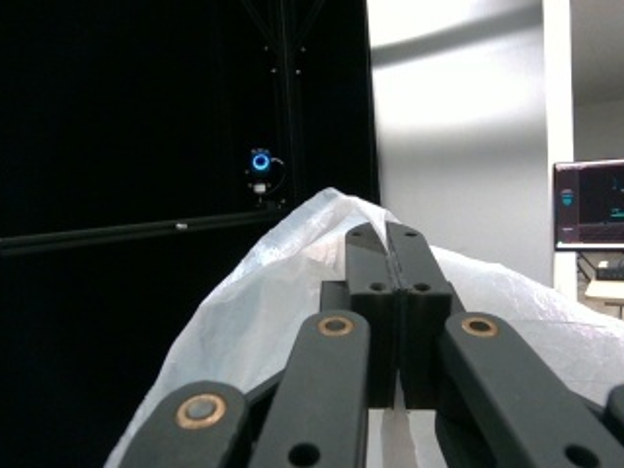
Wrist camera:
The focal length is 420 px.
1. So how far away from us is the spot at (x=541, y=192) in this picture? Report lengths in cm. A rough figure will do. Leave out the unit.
158
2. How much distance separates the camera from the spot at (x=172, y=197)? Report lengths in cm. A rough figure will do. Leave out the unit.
132
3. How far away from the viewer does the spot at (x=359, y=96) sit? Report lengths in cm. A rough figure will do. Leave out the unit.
150
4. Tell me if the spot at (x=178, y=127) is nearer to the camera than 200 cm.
yes
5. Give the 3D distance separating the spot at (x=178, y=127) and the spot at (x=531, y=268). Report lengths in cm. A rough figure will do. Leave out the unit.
141
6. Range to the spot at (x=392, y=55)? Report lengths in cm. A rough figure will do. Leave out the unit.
184
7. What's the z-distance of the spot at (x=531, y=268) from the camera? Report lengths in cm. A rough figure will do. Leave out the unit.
164
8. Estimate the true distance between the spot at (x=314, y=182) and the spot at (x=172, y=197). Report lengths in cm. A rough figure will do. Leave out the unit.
55
